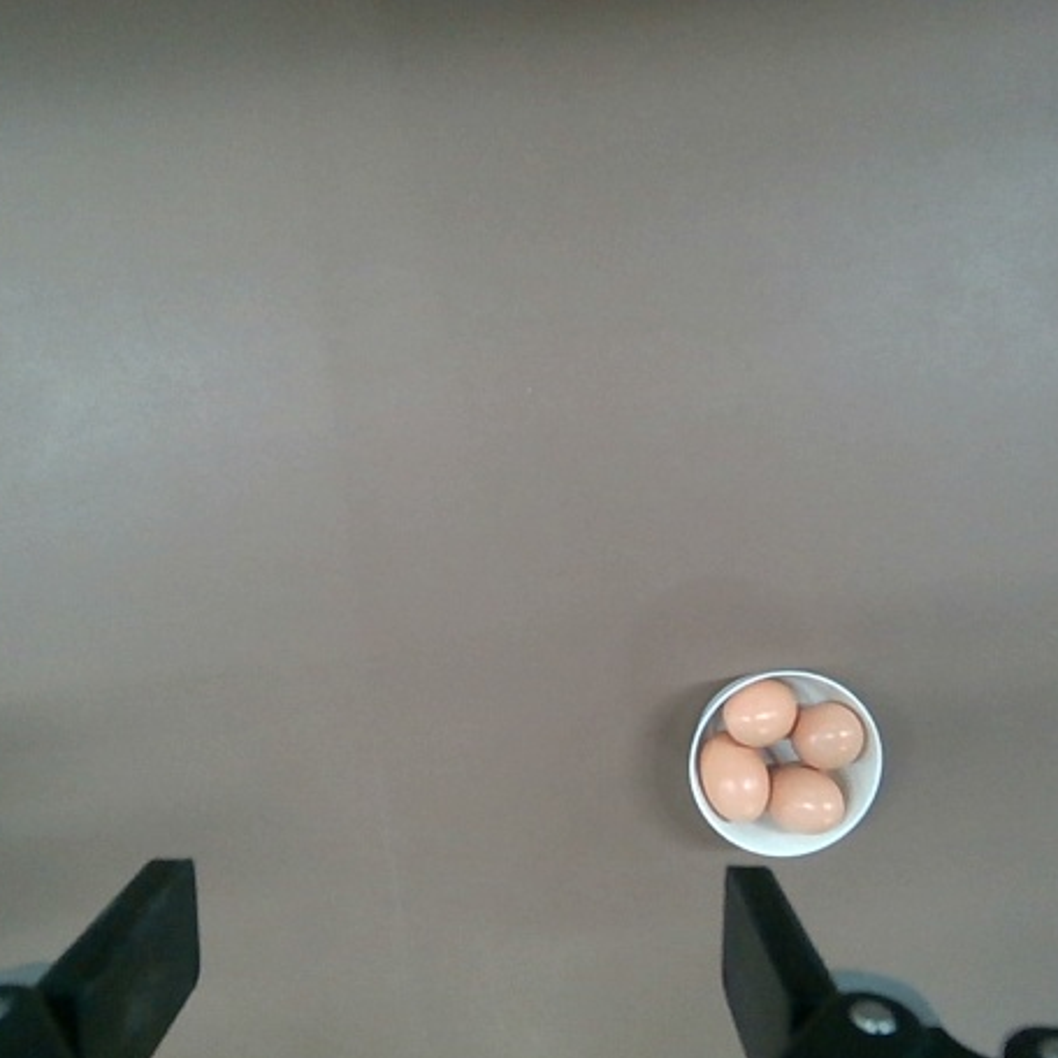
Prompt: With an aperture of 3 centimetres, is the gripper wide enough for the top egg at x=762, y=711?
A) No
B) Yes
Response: A) No

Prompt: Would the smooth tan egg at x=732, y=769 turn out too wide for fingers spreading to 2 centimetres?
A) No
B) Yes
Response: B) Yes

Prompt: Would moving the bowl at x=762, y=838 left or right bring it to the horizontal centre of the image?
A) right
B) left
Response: B) left

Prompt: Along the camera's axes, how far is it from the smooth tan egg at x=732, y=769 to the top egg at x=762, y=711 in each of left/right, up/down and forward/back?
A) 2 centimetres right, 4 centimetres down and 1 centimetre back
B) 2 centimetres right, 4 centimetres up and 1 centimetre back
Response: B) 2 centimetres right, 4 centimetres up and 1 centimetre back

